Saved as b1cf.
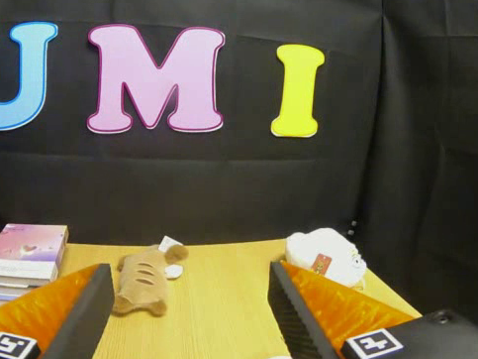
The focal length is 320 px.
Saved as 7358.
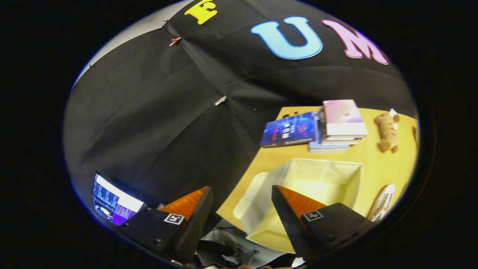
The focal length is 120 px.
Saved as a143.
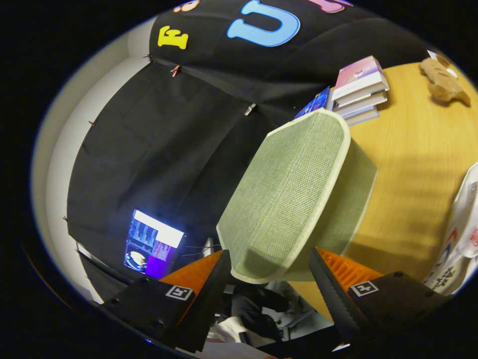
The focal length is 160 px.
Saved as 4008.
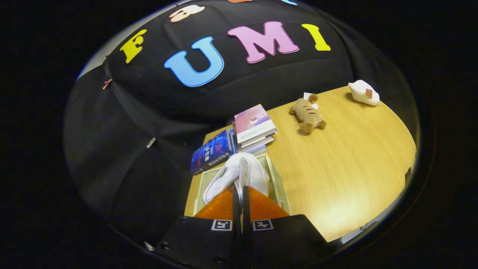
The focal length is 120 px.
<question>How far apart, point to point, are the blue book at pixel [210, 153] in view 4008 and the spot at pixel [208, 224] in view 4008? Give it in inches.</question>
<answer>Somewhere around 20.0 inches.</answer>
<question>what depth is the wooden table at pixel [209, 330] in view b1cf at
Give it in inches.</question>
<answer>Roughly 20.8 inches.</answer>
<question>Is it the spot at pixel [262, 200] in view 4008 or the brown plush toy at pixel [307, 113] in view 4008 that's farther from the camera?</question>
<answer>That would be the brown plush toy at pixel [307, 113] in view 4008.</answer>
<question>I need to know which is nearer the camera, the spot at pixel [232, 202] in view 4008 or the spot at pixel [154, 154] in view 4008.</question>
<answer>The spot at pixel [232, 202] in view 4008, by the look of it.</answer>
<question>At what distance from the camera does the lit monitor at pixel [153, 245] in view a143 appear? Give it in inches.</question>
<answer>I'd say 31.3 inches.</answer>
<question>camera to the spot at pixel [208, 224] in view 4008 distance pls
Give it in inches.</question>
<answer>Approximately 2.4 inches.</answer>
